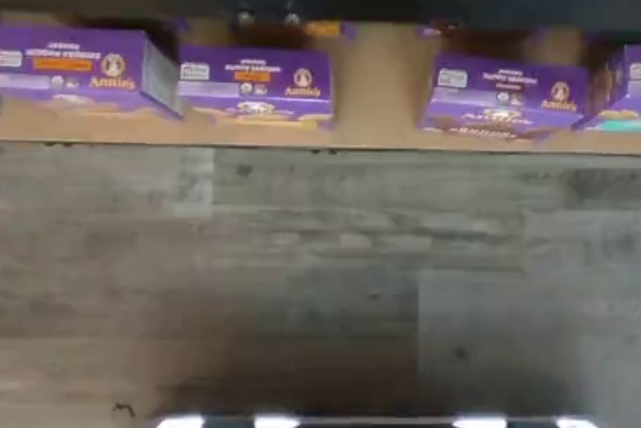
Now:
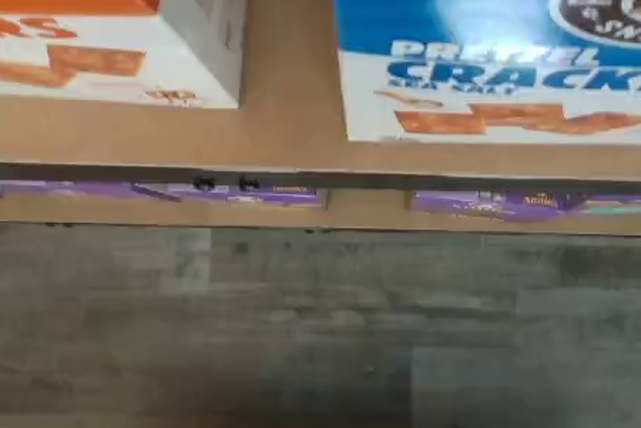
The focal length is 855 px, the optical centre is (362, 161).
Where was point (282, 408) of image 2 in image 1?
[288, 331]
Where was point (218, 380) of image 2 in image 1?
[222, 303]
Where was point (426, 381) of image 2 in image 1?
[433, 303]
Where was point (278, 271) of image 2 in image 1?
[282, 194]
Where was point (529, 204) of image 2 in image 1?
[547, 109]
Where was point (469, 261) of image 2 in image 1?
[476, 183]
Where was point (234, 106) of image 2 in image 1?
out of view
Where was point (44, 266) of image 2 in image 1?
[42, 188]
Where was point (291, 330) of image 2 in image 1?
[296, 252]
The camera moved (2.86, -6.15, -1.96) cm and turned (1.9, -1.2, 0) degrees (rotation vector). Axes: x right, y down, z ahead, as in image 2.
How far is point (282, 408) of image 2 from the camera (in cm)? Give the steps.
Match in image 1: (288, 331)
Lens distortion: small
With the camera's turn undone = (288, 331) rotated by (-1.9, 1.2, 0) degrees = (306, 360)
Parallax in y = 360 - 408 = -48 px
Pixels from centre = 360 - 161 = 199 px
Depth = (focal length · move down - pixels from centre · move ahead) / parallax = (855 · (-6.15) - 199 · (-1.96)) / (-48) = (-5258.25 - (-390.04)) / (-48) = -4868.21 / (-48) = 101.4 cm
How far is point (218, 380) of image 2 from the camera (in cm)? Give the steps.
Match in image 1: (222, 303)
Lens distortion: small
With the camera's turn undone = (222, 303) rotated by (-1.9, 1.2, 0) degrees = (240, 332)
Parallax in y = 332 - 380 = -48 px
Pixels from centre = 332 - 161 = 171 px
Depth = (focal length · move down - pixels from centre · move ahead) / parallax = (855 · (-6.15) - 171 · (-1.96)) / (-48) = (-5258.25 - (-335.16)) / (-48) = -4923.09 / (-48) = 102.6 cm
